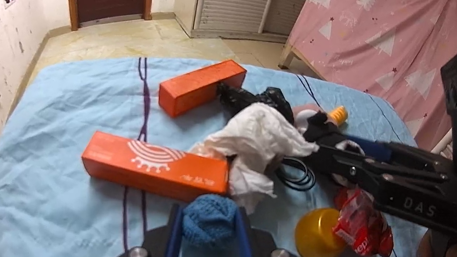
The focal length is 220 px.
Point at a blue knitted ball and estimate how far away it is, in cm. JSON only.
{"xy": [210, 224], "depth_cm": 10.9}
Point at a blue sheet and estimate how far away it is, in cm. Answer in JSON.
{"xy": [42, 168], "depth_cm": 13.3}
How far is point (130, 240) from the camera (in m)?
0.122
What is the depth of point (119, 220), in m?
0.127
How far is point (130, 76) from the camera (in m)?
0.209
